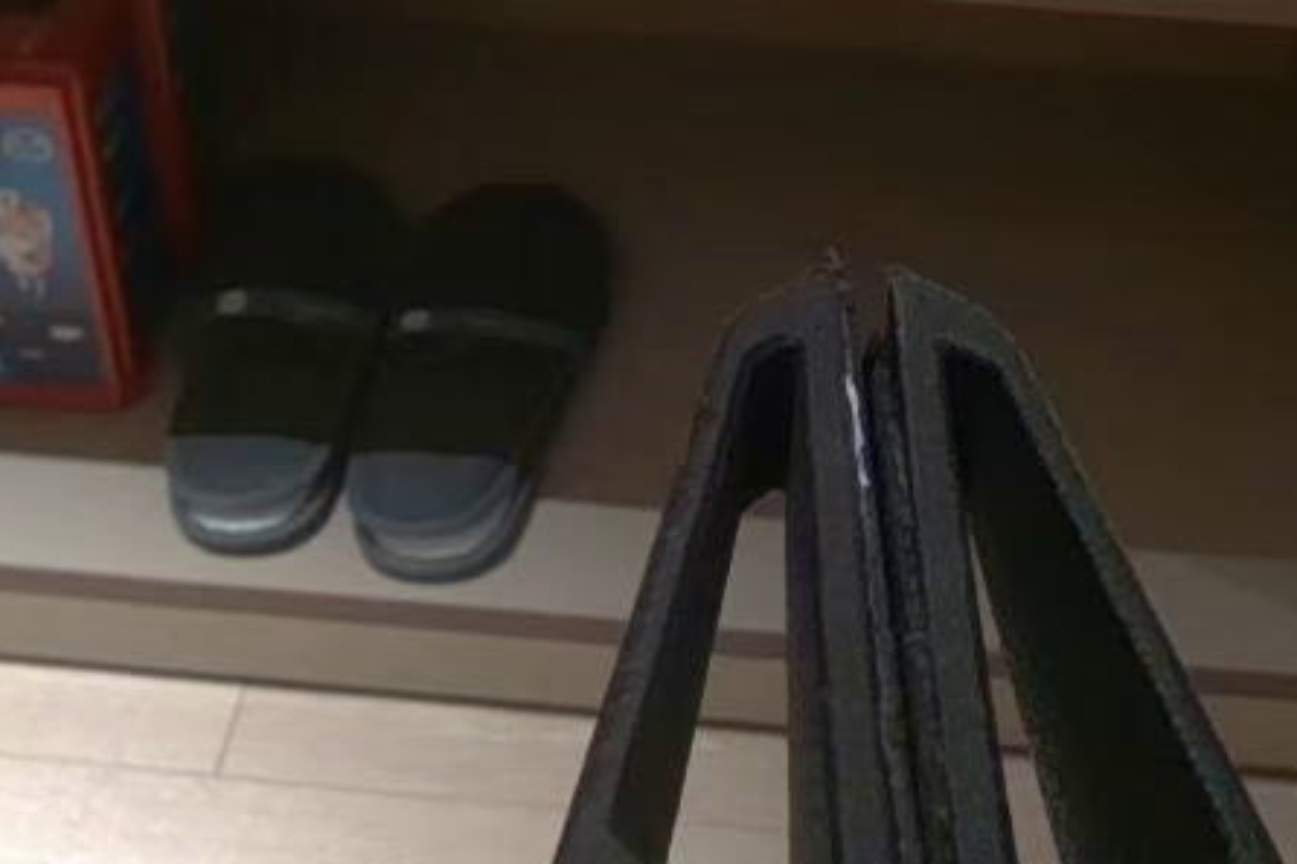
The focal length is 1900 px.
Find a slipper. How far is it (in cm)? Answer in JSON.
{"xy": [501, 304], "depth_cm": 98.8}
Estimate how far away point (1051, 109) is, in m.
1.178
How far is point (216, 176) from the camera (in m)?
1.083
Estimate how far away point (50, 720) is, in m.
0.921
